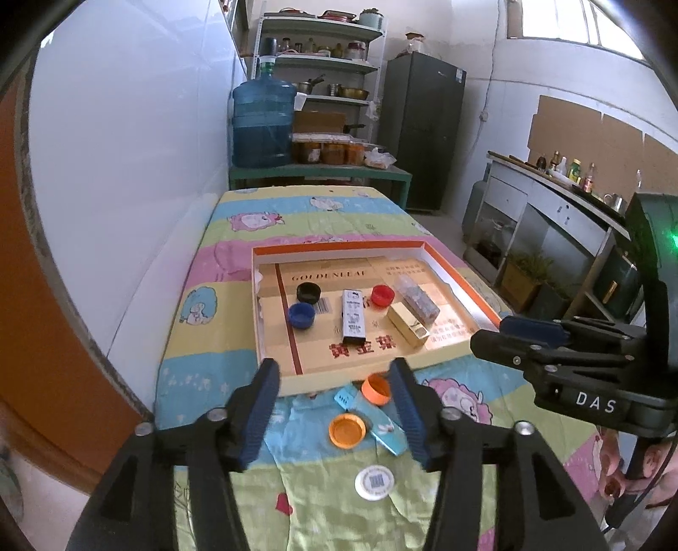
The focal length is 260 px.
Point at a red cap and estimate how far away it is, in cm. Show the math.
Location: (382, 296)
Opposite edges: (374, 308), (388, 286)
Span in pixels = √((388 - 374)² + (308 - 286)²) = 26 px
Physical span ≈ 3.5 cm
Distance from the camera = focal length · physical span / span in pixels = 260 · 3.5 / 26 = 35.0 cm
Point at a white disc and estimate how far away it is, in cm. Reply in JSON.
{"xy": [374, 481], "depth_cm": 16.2}
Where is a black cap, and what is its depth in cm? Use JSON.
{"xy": [308, 293], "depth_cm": 32.4}
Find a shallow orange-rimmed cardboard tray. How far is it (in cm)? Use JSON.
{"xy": [452, 288], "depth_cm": 38.5}
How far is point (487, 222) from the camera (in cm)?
141.2
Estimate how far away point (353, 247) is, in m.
0.416
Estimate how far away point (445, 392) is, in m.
0.241
